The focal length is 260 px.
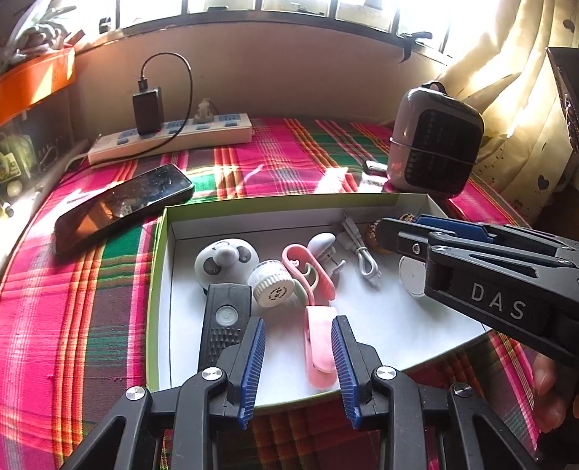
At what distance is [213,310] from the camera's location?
13.6cm

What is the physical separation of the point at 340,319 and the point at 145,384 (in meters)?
0.122

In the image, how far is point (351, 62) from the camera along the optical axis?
429 millimetres

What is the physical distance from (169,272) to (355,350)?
0.139 m

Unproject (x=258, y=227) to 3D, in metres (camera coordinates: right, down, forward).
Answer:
(-0.025, -0.006, 0.215)

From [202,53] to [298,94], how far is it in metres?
0.206

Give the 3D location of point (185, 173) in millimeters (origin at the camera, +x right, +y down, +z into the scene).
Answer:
(-124, -74, 287)

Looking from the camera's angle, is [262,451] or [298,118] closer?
[262,451]

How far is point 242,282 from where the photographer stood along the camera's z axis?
164 mm

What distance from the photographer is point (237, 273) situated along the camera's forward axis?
0.165 m

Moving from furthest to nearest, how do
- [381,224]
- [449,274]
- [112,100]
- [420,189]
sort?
[112,100] > [420,189] > [381,224] > [449,274]

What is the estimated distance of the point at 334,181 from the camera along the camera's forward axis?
29.5 centimetres

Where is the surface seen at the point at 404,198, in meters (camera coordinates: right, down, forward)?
(0.109, -0.036, 0.229)

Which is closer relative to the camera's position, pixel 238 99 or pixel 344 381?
pixel 344 381

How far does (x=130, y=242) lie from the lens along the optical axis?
0.653 feet

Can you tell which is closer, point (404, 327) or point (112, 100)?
point (404, 327)

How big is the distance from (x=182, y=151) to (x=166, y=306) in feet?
0.836

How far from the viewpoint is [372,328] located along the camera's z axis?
161mm

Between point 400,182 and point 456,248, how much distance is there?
22.4 centimetres

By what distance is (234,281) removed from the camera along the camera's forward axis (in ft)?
0.534

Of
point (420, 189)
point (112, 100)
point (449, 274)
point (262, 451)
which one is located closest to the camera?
point (449, 274)

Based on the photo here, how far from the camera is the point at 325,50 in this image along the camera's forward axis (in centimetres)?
40.9

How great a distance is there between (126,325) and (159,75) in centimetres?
46.0
